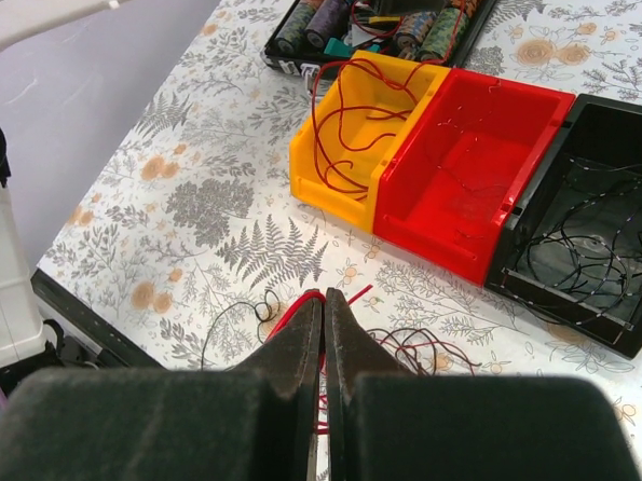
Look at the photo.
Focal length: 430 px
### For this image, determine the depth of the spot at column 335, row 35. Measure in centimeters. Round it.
Close to 60 cm.

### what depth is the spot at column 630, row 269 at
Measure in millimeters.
I'd say 351 mm.

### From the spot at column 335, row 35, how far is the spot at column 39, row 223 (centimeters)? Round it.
~59 cm

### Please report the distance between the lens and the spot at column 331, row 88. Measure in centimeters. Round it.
Around 48 cm.

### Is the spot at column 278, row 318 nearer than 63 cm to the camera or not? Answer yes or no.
Yes.

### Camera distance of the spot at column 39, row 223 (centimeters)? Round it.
73 cm or so.

